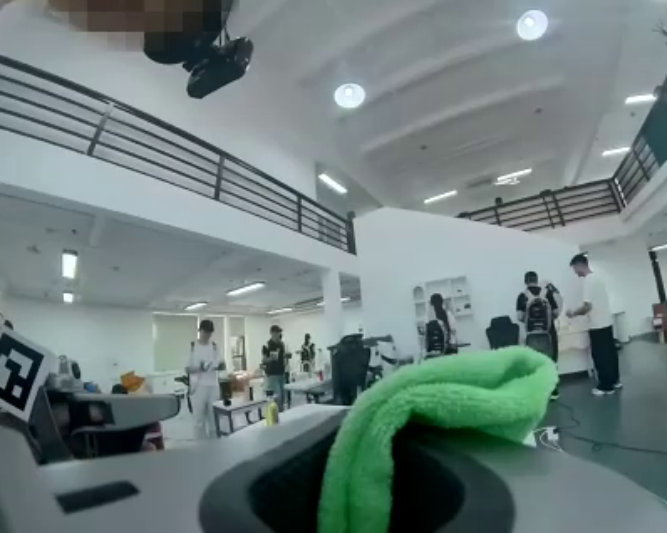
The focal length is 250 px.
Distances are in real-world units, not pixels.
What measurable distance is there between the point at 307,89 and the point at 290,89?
326 millimetres

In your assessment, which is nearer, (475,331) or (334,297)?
(475,331)

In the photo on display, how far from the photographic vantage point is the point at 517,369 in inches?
3.04

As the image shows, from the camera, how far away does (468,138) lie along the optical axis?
485.1cm

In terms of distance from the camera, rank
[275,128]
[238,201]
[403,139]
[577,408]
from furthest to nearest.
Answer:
[403,139], [275,128], [238,201], [577,408]

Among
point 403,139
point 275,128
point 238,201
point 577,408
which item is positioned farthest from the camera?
point 403,139

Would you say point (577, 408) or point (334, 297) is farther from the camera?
point (334, 297)

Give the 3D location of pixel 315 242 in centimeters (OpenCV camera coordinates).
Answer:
(-27.9, -38.4, 397.9)

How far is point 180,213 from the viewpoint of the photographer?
7.702 feet

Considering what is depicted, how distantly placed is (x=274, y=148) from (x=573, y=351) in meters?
5.32

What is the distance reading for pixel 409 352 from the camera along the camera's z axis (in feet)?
12.21

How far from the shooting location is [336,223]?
16.079 feet

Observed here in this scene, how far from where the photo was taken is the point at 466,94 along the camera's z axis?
13.363 feet

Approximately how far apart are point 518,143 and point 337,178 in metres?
4.09

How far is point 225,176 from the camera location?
307.6cm

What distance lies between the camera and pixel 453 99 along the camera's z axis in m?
4.23

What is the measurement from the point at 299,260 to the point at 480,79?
15.468 feet

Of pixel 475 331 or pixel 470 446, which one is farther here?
pixel 475 331

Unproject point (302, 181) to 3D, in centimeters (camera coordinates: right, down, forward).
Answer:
(-55.6, -148.9, 436.9)

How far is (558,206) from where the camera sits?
384.4 cm

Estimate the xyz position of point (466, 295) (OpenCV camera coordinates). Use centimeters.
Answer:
(199.4, 42.4, 343.8)

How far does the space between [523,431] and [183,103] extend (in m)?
4.04

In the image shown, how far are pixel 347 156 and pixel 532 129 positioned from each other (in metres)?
4.10
